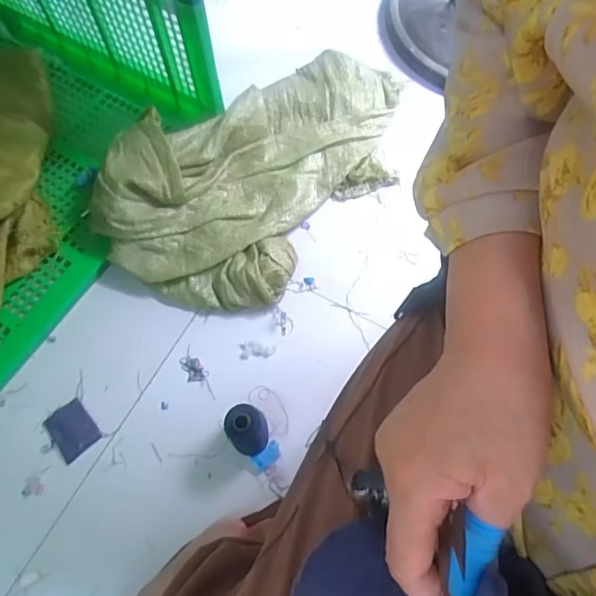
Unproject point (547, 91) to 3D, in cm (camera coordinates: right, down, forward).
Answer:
(12.1, -10.0, 24.2)

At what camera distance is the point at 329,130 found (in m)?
0.979

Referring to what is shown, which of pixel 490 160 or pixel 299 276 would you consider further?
pixel 299 276

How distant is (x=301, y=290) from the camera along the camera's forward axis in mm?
872

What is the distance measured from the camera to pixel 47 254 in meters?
0.877

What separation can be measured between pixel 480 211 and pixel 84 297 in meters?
0.758

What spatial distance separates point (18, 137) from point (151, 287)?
35.9cm

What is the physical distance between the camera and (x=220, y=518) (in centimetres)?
74.3

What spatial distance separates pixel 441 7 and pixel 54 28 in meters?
0.799

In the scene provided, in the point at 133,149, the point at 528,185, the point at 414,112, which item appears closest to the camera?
the point at 528,185

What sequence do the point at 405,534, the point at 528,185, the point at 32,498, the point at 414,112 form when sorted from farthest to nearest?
the point at 414,112, the point at 32,498, the point at 528,185, the point at 405,534

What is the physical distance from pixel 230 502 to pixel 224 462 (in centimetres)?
5.6

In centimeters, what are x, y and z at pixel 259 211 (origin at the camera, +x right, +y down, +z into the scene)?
(-6.9, -15.6, 91.3)

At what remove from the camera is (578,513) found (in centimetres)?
25.2

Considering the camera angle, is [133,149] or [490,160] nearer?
[490,160]

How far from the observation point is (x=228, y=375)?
2.700 ft

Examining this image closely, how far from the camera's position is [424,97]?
1.043 metres

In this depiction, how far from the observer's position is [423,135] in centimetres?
99.3

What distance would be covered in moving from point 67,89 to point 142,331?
53.7cm

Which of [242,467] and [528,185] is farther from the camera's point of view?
[242,467]

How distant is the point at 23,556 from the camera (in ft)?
2.424

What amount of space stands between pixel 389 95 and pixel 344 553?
962mm

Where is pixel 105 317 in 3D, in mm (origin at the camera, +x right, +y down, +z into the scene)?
(-321, 33, 859)
